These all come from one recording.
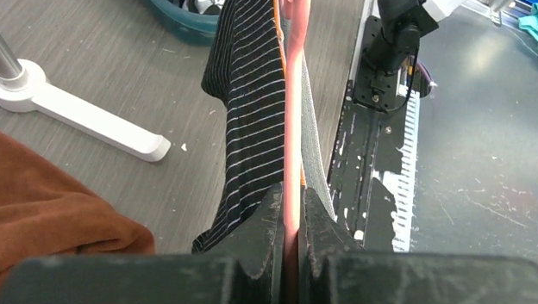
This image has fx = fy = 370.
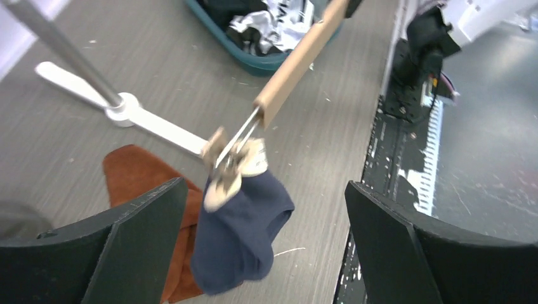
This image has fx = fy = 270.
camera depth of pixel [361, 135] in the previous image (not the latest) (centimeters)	55.2
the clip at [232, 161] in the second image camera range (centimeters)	16.9
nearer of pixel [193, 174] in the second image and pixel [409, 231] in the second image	pixel [409, 231] in the second image
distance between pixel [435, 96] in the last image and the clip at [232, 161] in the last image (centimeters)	55.2
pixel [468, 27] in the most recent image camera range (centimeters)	40.8
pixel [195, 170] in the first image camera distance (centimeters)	47.2
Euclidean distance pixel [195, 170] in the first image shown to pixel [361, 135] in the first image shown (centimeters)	24.7
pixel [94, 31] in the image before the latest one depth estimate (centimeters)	52.4
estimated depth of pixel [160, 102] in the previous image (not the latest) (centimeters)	50.0
